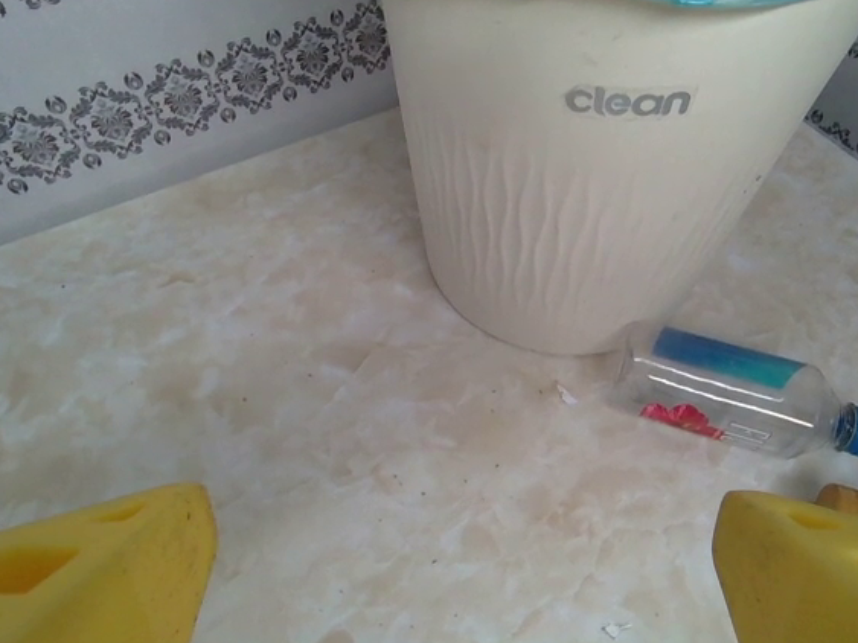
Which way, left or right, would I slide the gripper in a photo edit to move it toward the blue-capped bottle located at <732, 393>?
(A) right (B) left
(A)

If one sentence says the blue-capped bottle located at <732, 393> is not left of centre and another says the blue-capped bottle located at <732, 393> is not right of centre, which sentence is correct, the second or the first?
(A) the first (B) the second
(A)

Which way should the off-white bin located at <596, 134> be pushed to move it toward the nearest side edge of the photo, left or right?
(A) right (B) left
(A)

